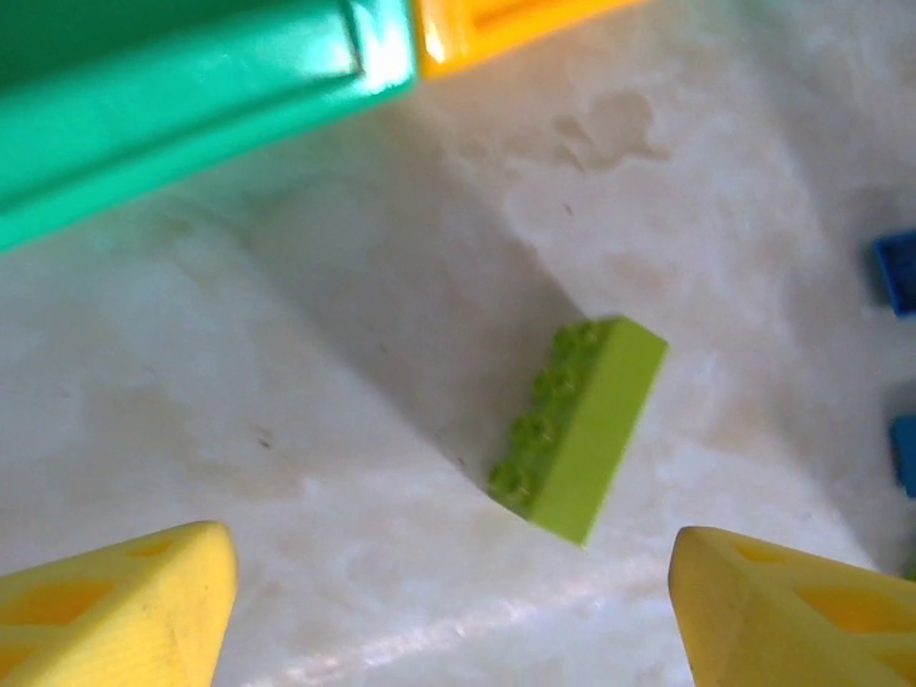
wrist-cam gripper alignment to the blue lego at (895, 251) (centimeters; use signs: + is right and up): 16.8, 1.2
the orange-yellow bin at (463, 32) distance (gripper tips) (centimeters): 12.7
the yellow-green lego at (570, 440) left or right of hand: right
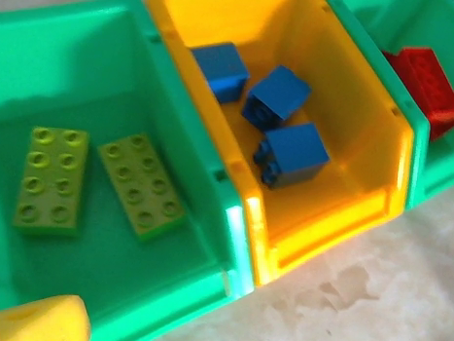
wrist-cam gripper alignment to the orange-yellow plastic bin at (279, 21) (centimeters; positive means right and up): 0.1, 5.1
the blue brick at (219, 60) distance (gripper tips) (centimeters): 21.9
the yellow-green lego at (49, 200) left or right of hand: left
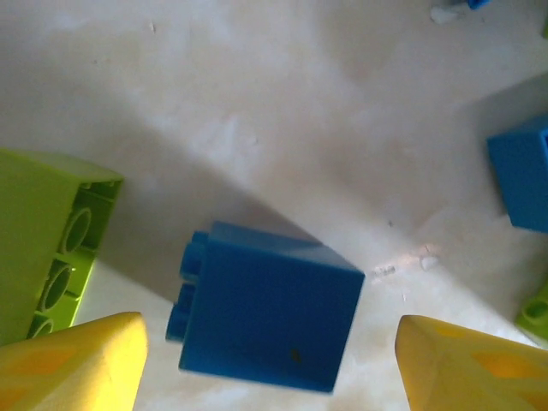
wrist-cam gripper alignment to the blue lego at (263, 310) (centimeters; use signs: + is right and up): -0.2, 1.7
